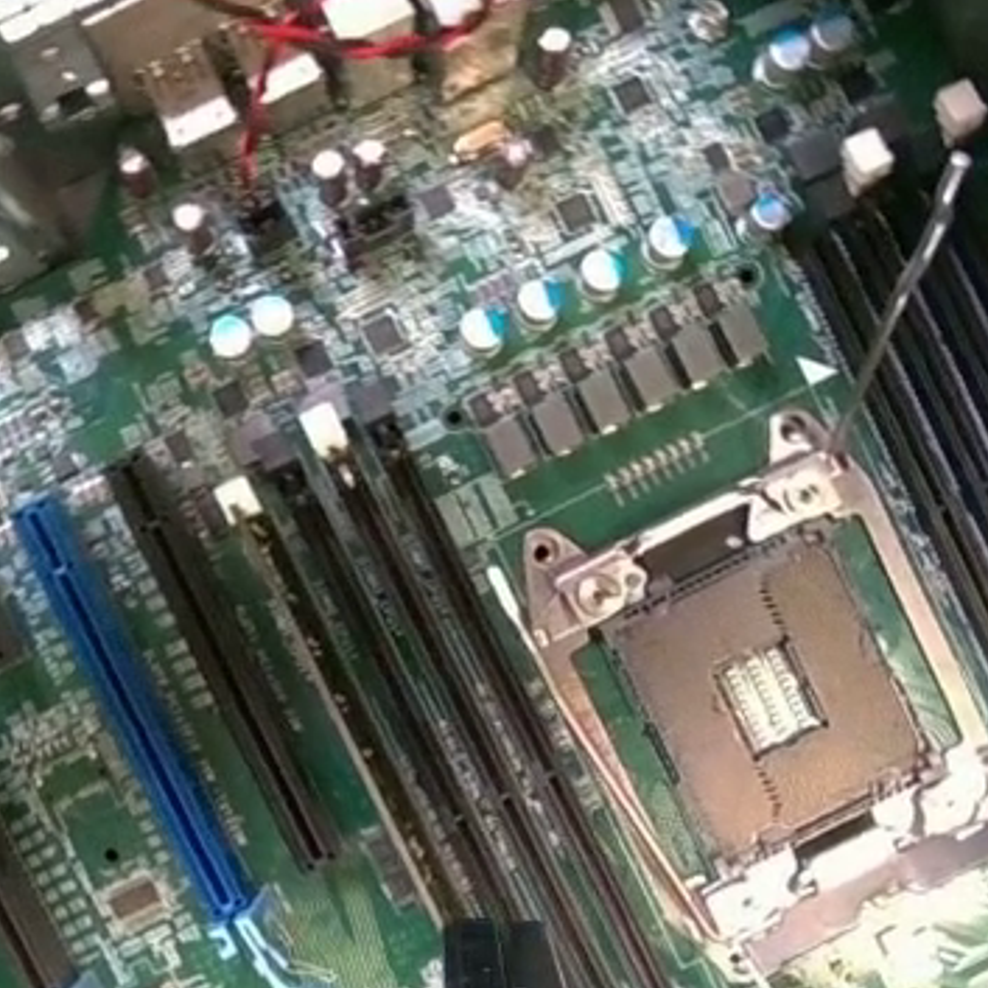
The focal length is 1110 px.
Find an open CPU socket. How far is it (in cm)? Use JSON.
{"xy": [771, 703], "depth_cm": 22.5}
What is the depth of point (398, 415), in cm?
20.6
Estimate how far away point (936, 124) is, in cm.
20.9
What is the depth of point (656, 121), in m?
0.22
